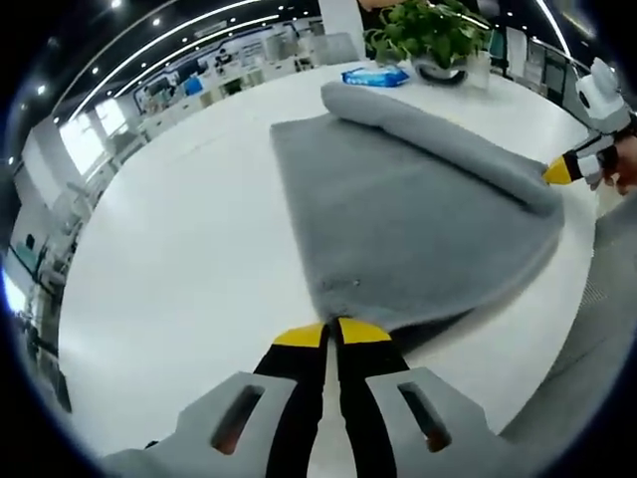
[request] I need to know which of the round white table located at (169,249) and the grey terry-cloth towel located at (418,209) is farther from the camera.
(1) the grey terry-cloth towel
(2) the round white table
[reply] (2)
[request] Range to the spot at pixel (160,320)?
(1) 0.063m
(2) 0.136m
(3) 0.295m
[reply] (2)
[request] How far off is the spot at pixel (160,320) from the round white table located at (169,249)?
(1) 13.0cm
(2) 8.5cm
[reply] (2)
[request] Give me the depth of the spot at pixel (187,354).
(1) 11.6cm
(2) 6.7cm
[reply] (1)
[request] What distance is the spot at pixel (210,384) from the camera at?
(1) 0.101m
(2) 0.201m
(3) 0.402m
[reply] (1)
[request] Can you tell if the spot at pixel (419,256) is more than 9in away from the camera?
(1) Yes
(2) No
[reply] (2)
